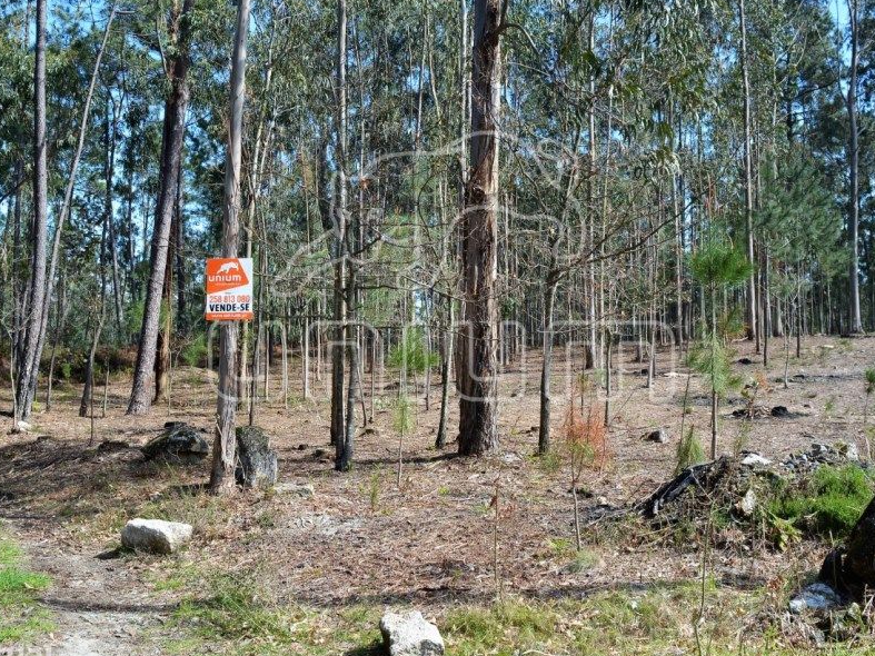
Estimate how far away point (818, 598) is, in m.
4.172
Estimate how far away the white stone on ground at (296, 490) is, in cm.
759.4
